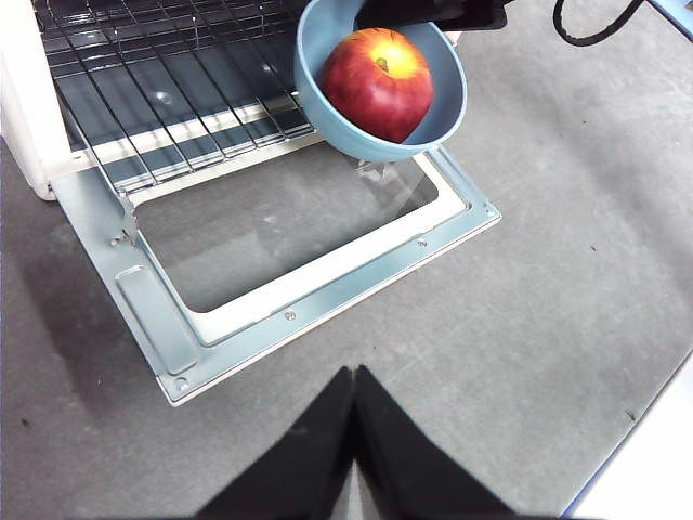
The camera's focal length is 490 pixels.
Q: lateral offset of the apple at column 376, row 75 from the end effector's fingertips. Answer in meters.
0.013 meters right
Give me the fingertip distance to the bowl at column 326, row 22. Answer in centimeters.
29.4 centimeters
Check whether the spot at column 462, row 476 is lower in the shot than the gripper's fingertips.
yes
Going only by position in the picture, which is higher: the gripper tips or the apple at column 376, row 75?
the apple at column 376, row 75
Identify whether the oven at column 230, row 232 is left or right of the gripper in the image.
left
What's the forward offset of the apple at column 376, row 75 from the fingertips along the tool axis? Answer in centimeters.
23.7 centimeters
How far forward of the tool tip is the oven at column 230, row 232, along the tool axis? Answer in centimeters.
25.8 centimeters
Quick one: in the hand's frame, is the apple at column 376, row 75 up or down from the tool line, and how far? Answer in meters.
0.072 meters up
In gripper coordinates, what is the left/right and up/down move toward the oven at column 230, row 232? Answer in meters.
0.097 meters left and 0.041 meters down
